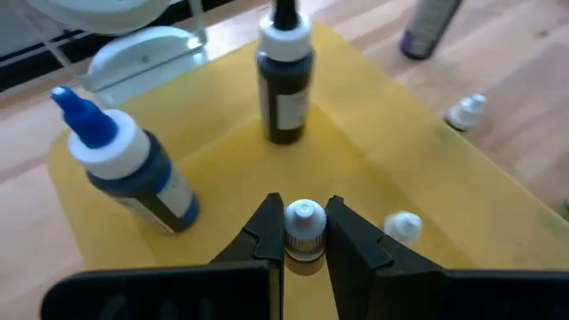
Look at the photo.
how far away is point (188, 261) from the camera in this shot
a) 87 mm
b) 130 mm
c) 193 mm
c)
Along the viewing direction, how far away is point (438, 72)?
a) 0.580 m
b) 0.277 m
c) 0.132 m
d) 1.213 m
b)
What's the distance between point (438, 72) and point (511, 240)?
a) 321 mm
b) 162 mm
b)
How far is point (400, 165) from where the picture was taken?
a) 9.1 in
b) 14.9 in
a)
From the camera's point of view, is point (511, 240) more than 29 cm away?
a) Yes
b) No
b)
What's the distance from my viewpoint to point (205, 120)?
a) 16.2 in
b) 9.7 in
b)
